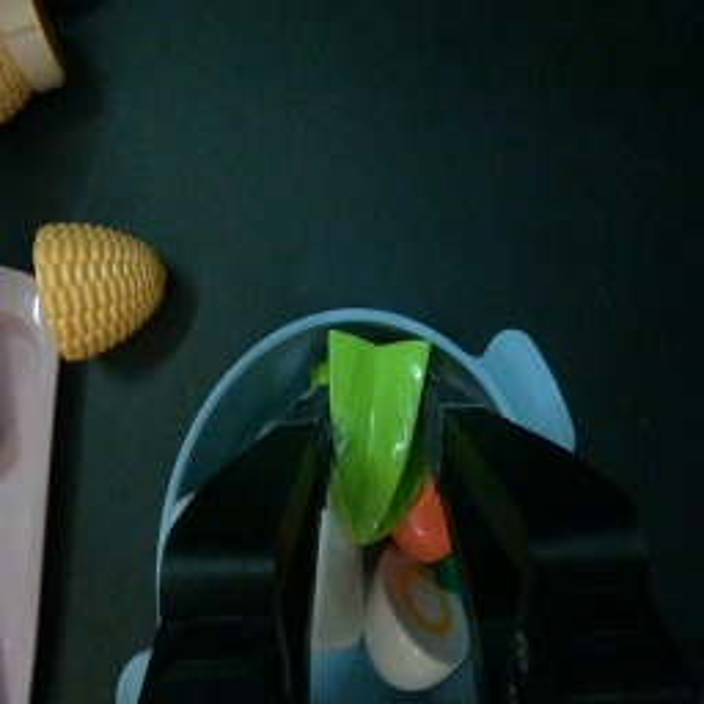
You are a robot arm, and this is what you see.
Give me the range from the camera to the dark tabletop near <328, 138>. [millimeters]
It's roughly 186 millimeters from the lens.
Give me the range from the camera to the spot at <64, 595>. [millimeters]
It's roughly 178 millimeters from the lens.
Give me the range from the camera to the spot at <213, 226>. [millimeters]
It's roughly 183 millimeters from the lens.
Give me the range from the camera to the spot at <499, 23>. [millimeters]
It's roughly 191 millimeters from the lens.
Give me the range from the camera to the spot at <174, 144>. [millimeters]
It's roughly 184 millimeters from the lens.
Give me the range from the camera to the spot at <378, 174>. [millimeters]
It's roughly 186 millimeters from the lens.
